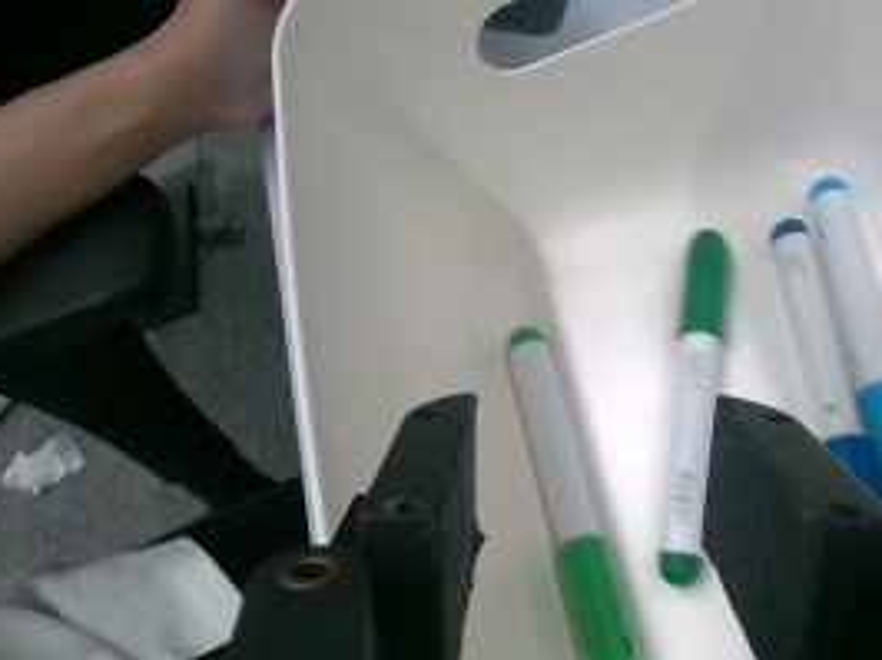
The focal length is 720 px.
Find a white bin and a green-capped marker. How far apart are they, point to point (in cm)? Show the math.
White bin: pixel (502, 194), depth ≈ 28.2 cm
Green-capped marker: pixel (707, 266), depth ≈ 26.5 cm
Difference across the image ≈ 8.3 cm
Depth difference = 28.2 − 26.5 = 1.7 cm
Distance = √(difference across the image² + depth difference²) = √(8.3² + 1.7²) = 8.5 cm
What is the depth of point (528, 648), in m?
0.21
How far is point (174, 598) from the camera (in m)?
0.39
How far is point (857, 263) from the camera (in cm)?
25.4
